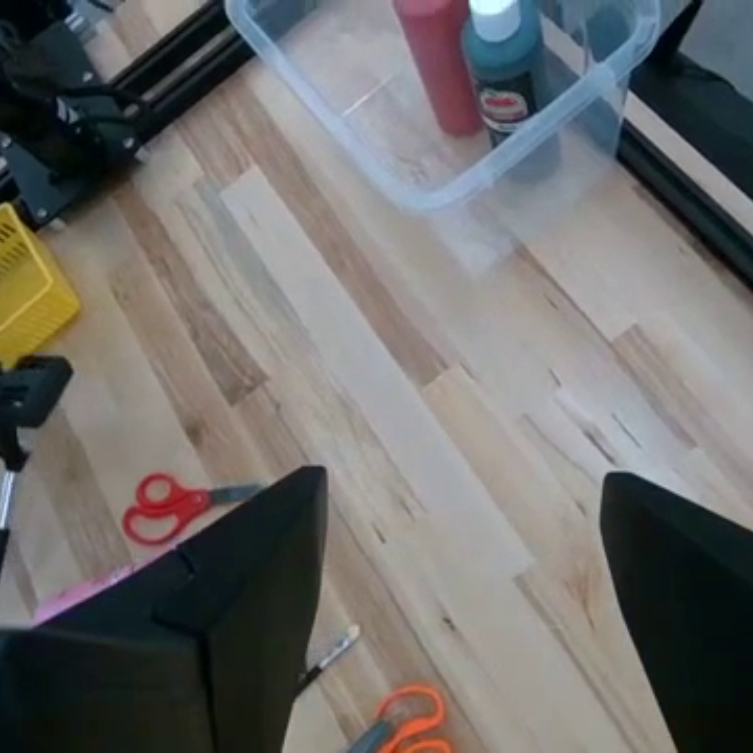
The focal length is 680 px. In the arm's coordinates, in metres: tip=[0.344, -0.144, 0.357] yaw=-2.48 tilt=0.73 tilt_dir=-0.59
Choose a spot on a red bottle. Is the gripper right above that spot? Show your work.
Red bottle: at (427, 40)
Where the gripper would land: (571, 583)
Error right in the picture ≈ -0.064 m
Error up in the picture ≈ 0.345 m
Picture right, in the arm's axes = (cos(yaw), sin(yaw)) = (cos(-2.48), sin(-2.48)) = (-0.789, -0.614)
Picture up, in the arm's axes = (-sin(yaw), cos(yaw)) = (0.614, -0.789)
Move = error right · picture right + error up · picture up = -0.064 · (-0.789, -0.614) + 0.345 · (0.614, -0.789) = (0.262, -0.233) m
Goal = tip + move = (0.344, -0.144) + (0.262, -0.233) = (0.606, -0.377) m
Length of the move = √(0.262² + (-0.233)²) = 0.351 m
Lined up (within 0.02 m)? 0.351 ≥ 0.02, so no
